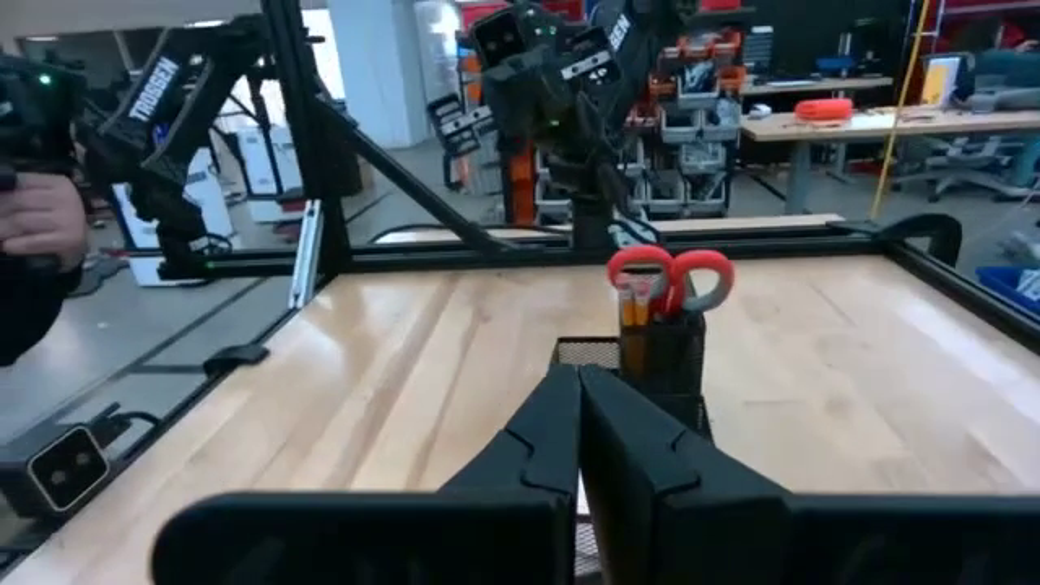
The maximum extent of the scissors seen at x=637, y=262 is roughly 0.069 m.
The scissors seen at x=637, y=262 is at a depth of 0.301 m.
